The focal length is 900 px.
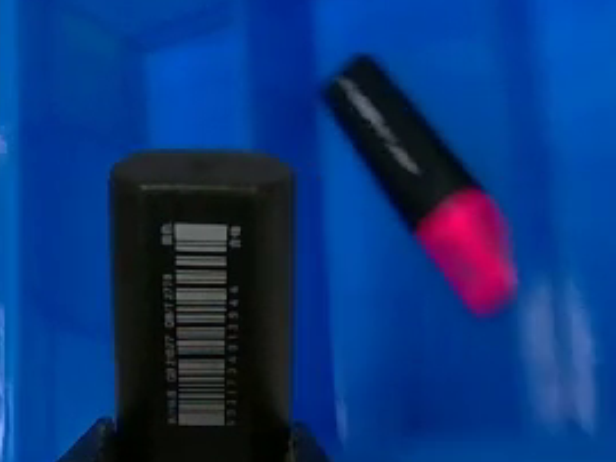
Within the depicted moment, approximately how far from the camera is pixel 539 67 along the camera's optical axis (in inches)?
12.47

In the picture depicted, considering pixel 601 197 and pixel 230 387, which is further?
pixel 601 197

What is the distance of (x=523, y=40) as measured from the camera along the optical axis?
1.052 feet

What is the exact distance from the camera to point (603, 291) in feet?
0.96

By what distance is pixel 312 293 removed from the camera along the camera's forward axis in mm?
328

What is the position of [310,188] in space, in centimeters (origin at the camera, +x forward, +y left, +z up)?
(33.6, 0.0, 1.5)

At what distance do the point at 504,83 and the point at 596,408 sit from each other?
113mm

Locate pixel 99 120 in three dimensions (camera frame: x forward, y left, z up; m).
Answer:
(0.364, 0.084, 0.044)

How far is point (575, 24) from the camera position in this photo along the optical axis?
1.030 feet

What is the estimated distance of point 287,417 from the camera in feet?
0.45

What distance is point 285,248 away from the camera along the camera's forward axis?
124mm

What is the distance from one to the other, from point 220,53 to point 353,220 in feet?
0.32

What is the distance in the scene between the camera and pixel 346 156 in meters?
0.34

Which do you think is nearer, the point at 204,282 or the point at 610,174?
the point at 204,282

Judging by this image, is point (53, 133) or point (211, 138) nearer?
point (53, 133)

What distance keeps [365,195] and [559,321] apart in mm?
85

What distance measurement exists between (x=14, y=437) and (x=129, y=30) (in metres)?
0.18

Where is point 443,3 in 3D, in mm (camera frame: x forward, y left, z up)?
(339, -48, 81)

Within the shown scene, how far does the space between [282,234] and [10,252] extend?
21.2 cm

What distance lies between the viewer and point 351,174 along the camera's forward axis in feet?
1.12

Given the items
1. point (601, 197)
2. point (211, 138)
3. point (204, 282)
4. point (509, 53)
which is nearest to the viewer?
point (204, 282)

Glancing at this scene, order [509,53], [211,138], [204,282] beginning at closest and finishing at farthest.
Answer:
[204,282] → [509,53] → [211,138]

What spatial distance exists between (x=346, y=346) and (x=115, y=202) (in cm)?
21.8
